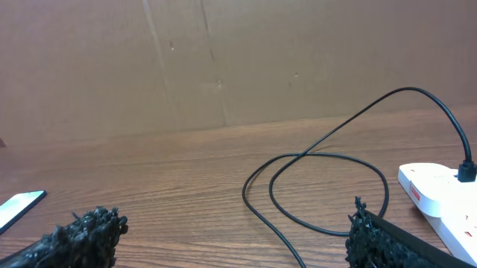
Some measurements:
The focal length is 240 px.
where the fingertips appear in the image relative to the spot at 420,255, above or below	above
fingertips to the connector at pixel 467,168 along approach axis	14.7 centimeters
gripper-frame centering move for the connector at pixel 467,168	24.5 centimeters to the right, then 7.0 centimeters down
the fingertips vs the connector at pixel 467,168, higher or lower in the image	lower
